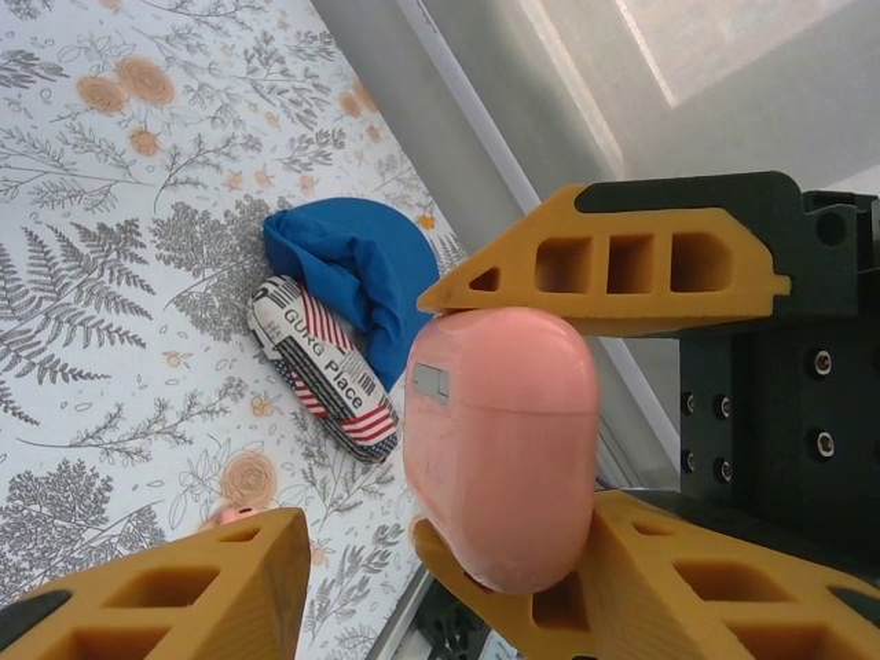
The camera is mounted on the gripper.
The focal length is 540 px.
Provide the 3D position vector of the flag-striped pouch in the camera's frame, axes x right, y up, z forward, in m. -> (-0.079, -0.025, 0.388)
